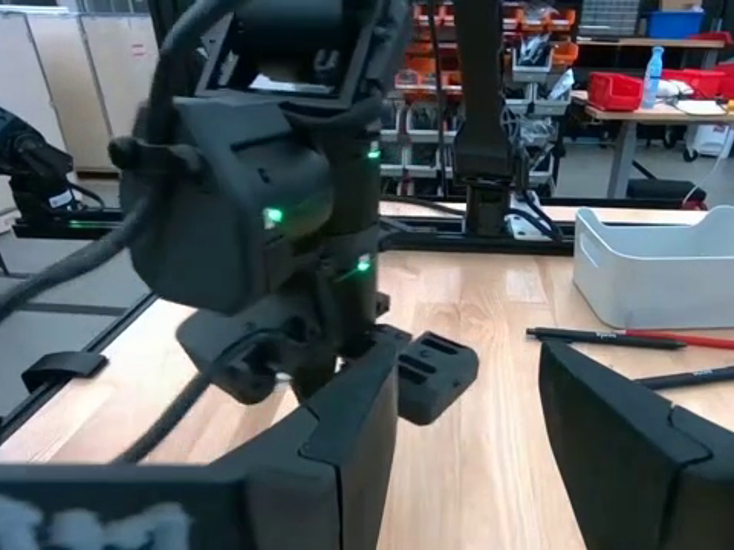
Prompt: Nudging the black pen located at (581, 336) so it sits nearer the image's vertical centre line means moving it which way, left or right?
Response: left

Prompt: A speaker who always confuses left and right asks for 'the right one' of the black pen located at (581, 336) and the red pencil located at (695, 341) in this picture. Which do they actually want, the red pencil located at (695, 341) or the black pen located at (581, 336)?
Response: the black pen

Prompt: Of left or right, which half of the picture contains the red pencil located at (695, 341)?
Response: right

